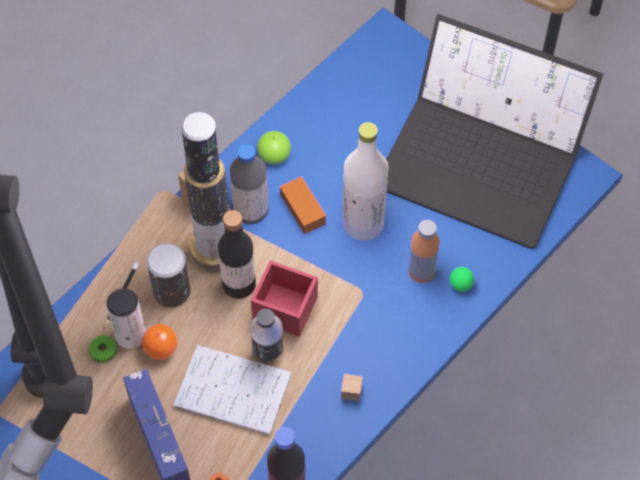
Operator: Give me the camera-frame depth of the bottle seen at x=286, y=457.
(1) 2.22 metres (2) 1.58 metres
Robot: 1
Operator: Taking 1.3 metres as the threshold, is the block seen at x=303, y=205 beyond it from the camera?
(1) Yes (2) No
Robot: 1
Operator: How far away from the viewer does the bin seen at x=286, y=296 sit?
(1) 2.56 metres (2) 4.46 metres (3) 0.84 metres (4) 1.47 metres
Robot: 1
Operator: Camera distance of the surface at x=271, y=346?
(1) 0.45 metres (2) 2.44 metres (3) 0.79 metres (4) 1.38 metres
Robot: 2
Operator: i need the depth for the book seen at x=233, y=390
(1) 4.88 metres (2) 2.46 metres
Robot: 2
